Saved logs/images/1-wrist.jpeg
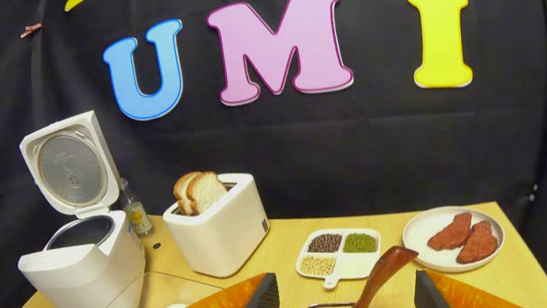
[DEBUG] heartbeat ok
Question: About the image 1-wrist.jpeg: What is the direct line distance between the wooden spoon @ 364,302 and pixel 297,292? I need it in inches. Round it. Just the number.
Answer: 8

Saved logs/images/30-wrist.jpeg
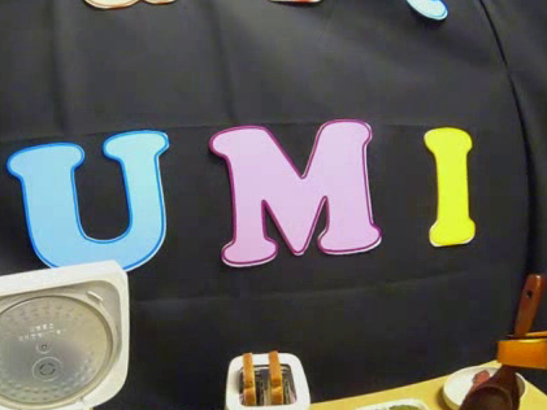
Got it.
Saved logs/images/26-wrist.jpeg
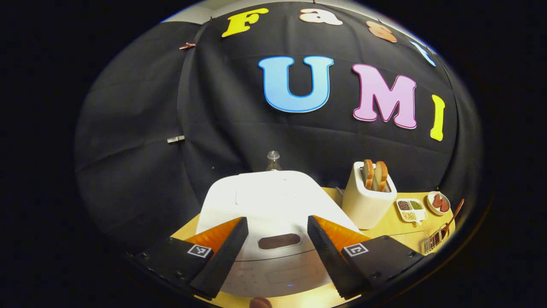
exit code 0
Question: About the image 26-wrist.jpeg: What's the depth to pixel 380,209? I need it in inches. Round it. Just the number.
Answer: 10

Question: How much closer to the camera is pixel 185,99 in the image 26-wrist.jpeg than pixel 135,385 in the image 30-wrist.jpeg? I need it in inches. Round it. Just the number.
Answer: 6

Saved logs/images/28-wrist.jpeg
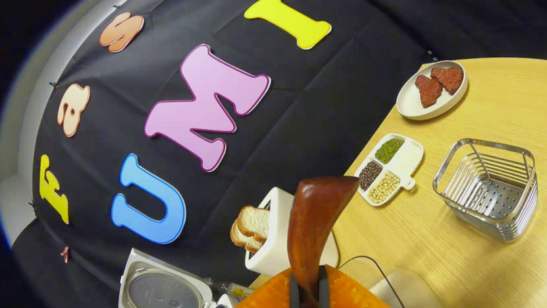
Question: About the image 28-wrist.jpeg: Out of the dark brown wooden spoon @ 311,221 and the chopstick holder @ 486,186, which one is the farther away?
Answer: chopstick holder

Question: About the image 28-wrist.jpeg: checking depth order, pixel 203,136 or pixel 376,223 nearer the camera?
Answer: pixel 376,223

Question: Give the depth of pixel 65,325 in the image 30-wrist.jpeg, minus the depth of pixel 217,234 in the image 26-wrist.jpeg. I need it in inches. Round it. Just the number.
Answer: 14

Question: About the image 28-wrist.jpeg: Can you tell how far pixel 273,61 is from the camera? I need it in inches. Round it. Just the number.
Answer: 23

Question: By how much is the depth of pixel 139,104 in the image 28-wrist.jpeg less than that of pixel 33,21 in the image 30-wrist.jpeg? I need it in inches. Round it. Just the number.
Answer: 5

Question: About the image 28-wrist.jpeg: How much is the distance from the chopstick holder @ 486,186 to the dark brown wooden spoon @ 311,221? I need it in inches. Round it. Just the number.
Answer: 10

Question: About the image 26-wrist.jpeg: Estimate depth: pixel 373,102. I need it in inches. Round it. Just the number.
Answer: 17

